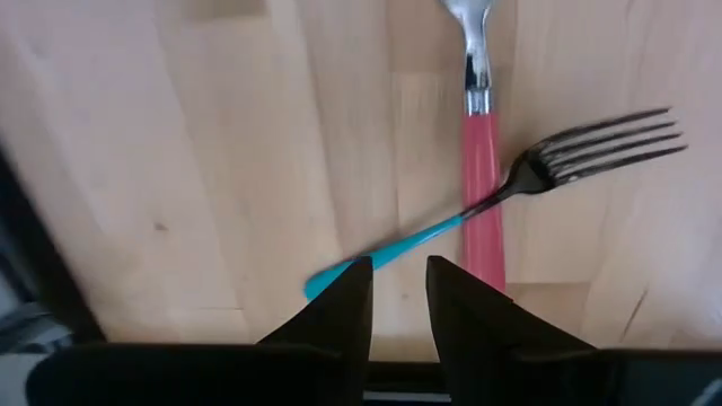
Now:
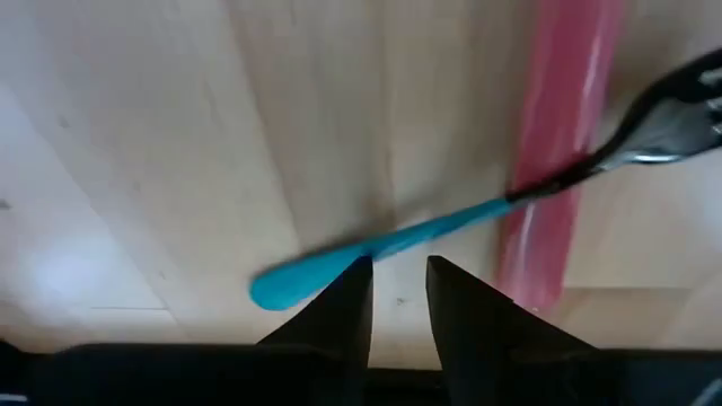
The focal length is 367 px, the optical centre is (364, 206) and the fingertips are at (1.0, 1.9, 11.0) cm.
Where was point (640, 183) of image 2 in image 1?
[537, 208]
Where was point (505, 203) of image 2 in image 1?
[462, 219]
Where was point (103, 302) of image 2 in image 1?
[197, 303]
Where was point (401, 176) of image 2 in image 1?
[403, 202]
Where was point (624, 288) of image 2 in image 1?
[545, 282]
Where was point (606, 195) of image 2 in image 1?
[520, 215]
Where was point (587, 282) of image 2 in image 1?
[519, 279]
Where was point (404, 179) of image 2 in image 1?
[405, 204]
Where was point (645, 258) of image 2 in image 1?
[552, 259]
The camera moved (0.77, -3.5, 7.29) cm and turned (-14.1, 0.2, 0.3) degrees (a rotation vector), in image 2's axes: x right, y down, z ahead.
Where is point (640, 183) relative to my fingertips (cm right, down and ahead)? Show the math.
In image 1: (537, 208)
Lens distortion: small
Corrected for the turn = (537, 208) rotated by (14.1, -0.2, -0.3) degrees = (540, 115)
Shift in x = 540 - 640 = -100 px
Pixels from centre = 540 - 364 = 176 px
Depth = (focal length · move right - pixels from centre · move ahead) / shift = (367 · 0.77 - 176 · 7.29) / (-100) = (282.59 - 1283.04) / (-100) = -1000.45 / (-100) = 10.0 cm
Right of the camera = (x - centre x) · depth / focal length = (640 - 364) · 10.0 / 367 = 7.5 cm
Down from the camera = (y - centre y) · depth / focal length = (183 - 206) · 10.0 / 367 = -0.6 cm
From the fingertips = (right, down, depth) - fingertips = (7.5, -0.6, 10.0) - (1.0, 1.9, 11.0) = (6.5, -2.5, -1.0) cm
If I closed now, would that point be between the fingertips? no
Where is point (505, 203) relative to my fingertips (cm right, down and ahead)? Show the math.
In image 1: (462, 219)
Lens distortion: small
Corrected for the turn = (462, 219) rotated by (14.1, -0.2, -0.3) degrees = (463, 127)
Shift in y = 127 - 203 = -76 px
Pixels from centre = 127 - 206 = -79 px
Depth = (focal length · move down - pixels from centre · move ahead) / shift = (367 · (-3.5) - (-79) · 7.29) / (-76) = (-1284.5 - (-575.91)) / (-76) = -708.59 / (-76) = 9.3 cm
Right of the camera = (x - centre x) · depth / focal length = (505 - 364) · 9.3 / 367 = 3.6 cm
Down from the camera = (y - centre y) · depth / focal length = (203 - 206) · 9.3 / 367 = -0.1 cm
From the fingertips = (right, down, depth) - fingertips = (3.6, -0.1, 9.3) - (1.0, 1.9, 11.0) = (2.6, -2.0, -1.7) cm
If I closed now, would that point be between the fingertips? no
